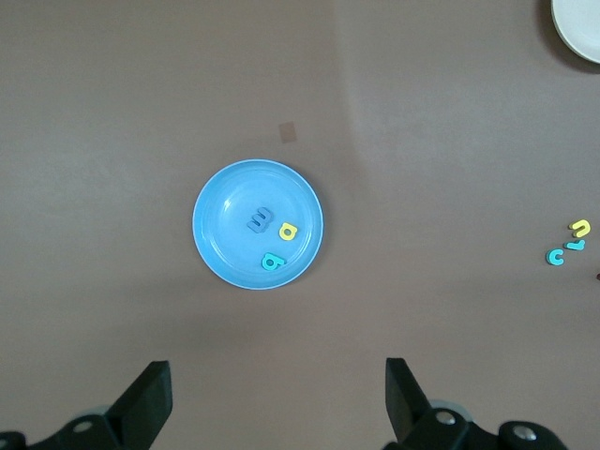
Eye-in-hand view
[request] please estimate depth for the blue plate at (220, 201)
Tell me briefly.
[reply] Seen from the camera, the blue plate at (220, 201) lies at a depth of 55.9 cm.
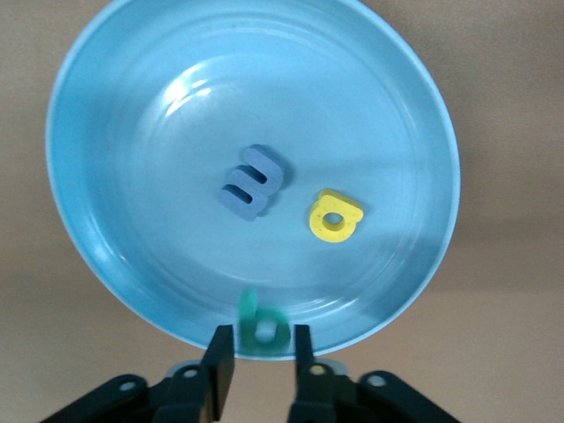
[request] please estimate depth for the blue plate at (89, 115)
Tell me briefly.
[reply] Seen from the camera, the blue plate at (89, 115) lies at a depth of 16.0 cm.
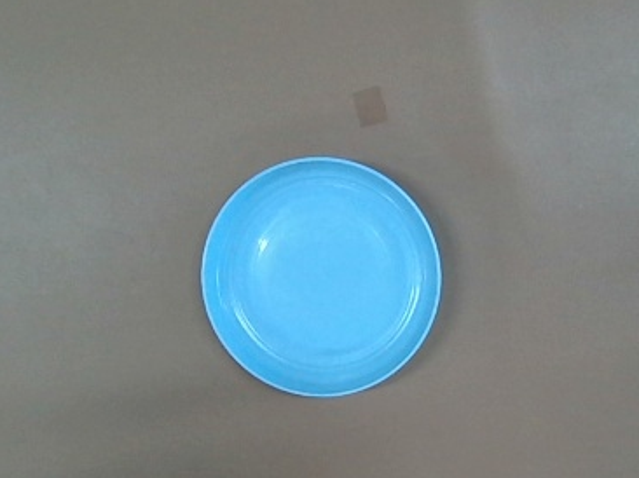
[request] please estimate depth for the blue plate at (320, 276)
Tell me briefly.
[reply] Seen from the camera, the blue plate at (320, 276) lies at a depth of 57.3 cm.
